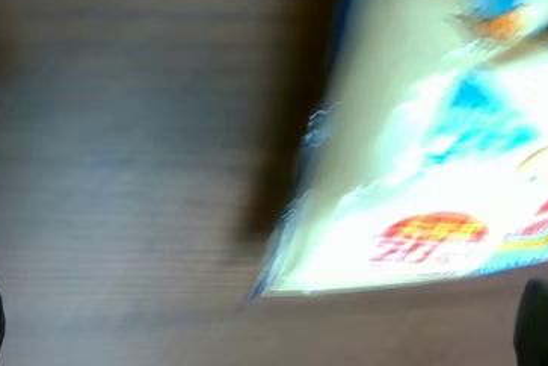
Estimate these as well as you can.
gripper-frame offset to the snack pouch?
Travel 7.4cm right, 1.1cm up and 4.8cm forward.
